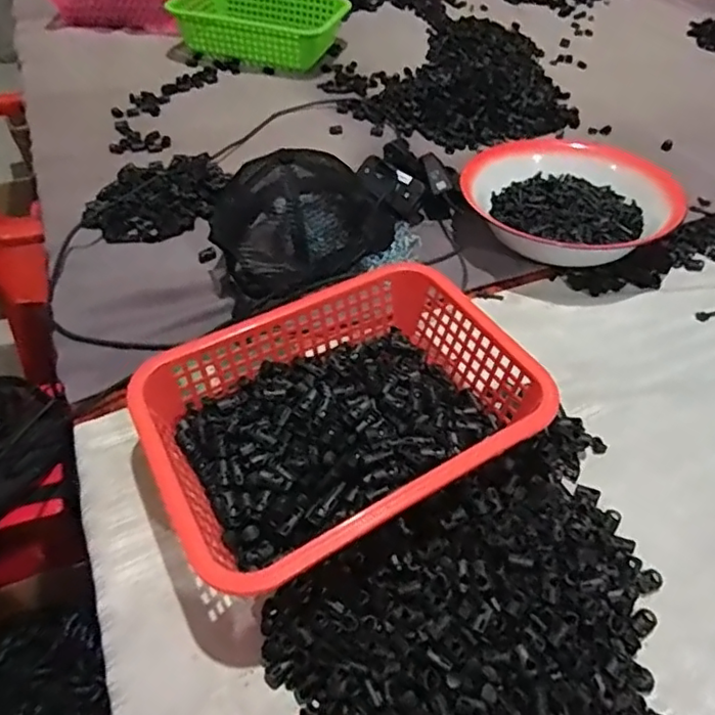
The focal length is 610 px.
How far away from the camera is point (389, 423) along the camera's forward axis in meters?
0.511

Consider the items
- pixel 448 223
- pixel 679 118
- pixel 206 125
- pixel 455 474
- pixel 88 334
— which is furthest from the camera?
pixel 679 118

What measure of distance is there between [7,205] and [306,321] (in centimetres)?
100.0

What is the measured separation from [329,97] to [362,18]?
0.383 metres

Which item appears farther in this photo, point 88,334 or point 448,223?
point 448,223

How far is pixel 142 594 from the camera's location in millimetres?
449

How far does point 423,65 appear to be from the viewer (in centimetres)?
106.3

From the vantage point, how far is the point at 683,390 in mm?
594

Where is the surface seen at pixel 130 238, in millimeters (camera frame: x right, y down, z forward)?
(-268, -140, 711)

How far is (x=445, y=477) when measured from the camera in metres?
0.429

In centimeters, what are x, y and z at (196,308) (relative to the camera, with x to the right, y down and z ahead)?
(-17.0, -5.2, 64.0)

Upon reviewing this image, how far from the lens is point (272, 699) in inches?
16.11

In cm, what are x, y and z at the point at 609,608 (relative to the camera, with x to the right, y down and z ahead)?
(17.8, 17.7, 43.7)

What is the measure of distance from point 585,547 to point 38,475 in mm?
612

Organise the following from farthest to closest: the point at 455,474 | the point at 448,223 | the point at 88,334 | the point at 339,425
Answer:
1. the point at 448,223
2. the point at 88,334
3. the point at 339,425
4. the point at 455,474

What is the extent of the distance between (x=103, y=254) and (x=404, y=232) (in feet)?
1.155

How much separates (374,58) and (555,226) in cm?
56.7

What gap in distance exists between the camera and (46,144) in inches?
31.87

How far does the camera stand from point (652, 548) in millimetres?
481

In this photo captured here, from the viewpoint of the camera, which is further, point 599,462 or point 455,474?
point 599,462

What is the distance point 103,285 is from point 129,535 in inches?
11.43

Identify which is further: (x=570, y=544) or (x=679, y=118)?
(x=679, y=118)

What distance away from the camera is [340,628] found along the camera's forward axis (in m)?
0.421
